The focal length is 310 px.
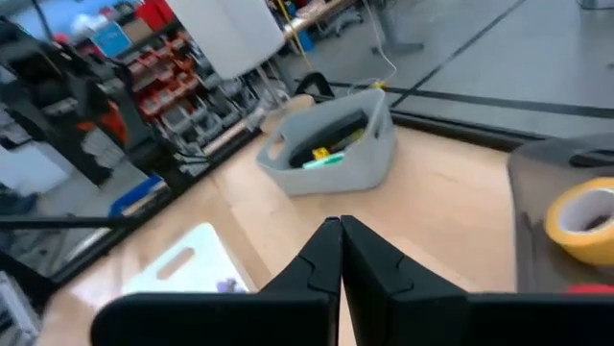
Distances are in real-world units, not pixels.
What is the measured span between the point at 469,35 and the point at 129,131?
285.2 cm

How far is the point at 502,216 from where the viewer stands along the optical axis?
0.303 m

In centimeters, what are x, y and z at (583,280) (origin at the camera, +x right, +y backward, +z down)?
(20.6, -22.9, 7.8)

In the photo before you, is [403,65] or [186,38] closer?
[186,38]

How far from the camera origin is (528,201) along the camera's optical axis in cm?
26.4

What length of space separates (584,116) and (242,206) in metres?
1.681

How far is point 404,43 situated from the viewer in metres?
3.089

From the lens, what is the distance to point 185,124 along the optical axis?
2.240 metres

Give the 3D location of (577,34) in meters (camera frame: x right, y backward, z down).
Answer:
(1.677, -1.916, -0.879)

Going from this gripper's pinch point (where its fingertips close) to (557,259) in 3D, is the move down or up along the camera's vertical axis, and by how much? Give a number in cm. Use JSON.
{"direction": "down", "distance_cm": 4.9}

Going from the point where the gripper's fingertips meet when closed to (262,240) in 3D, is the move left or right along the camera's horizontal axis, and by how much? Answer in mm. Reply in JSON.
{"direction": "left", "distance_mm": 79}

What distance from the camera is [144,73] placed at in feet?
6.901

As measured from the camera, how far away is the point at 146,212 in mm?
715

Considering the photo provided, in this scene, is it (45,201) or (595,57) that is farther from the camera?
(45,201)

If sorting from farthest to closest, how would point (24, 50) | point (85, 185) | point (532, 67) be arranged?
point (85, 185)
point (532, 67)
point (24, 50)

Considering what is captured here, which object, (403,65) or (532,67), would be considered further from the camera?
(403,65)

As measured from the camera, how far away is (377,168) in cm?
41.7

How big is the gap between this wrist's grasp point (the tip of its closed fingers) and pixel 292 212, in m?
0.372

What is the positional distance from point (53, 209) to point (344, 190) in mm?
4901

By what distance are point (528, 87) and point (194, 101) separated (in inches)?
85.23

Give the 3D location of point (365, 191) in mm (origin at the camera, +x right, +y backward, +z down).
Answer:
(79, -432, 23)

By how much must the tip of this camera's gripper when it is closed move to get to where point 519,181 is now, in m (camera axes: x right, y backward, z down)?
(0.163, -0.143, -0.013)

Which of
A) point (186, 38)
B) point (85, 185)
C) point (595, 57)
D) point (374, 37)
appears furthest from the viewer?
point (85, 185)

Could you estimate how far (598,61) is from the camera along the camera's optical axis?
165.7 cm

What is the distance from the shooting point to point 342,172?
16.46 inches

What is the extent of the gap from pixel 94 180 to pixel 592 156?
4895mm

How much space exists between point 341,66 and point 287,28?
1.401 meters
